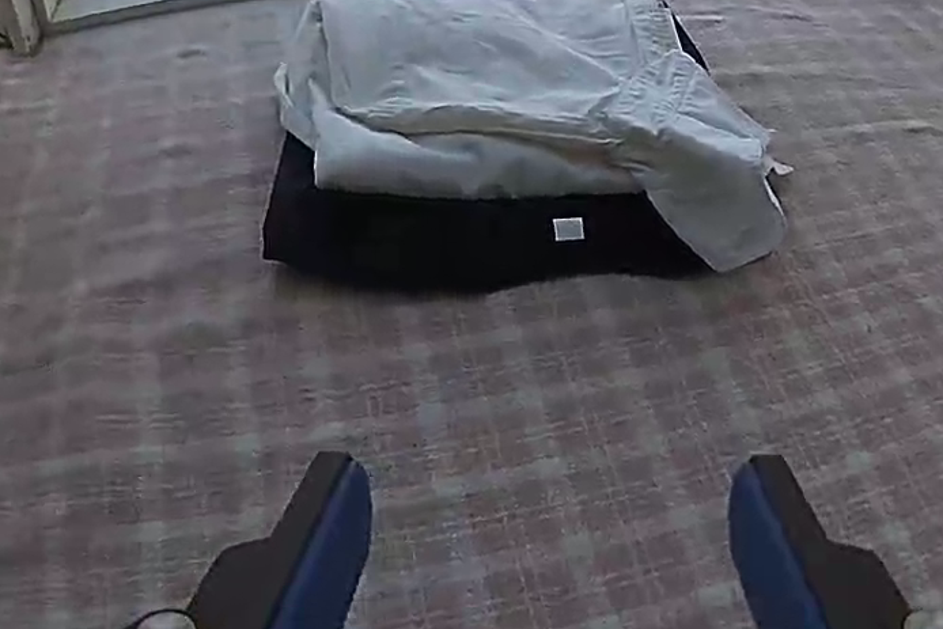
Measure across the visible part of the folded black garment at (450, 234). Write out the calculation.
Actual size ≈ 24.3 cm
Opposite edges: (268, 205), (698, 274)
Size in pixels = √((698 - 268)² + (274 - 205)²) = 436 px
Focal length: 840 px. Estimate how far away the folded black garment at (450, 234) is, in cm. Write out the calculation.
Depth = focal length × actual size / size in pixels = 840 × 24.3 / 436 = 46.8 cm
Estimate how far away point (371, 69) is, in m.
0.494
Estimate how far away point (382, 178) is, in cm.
45.0
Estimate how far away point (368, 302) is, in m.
0.429
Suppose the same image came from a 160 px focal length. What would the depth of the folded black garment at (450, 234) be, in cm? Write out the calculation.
Depth = focal length × actual size / size in pixels = 160 × 24.3 / 436 = 8.9 cm
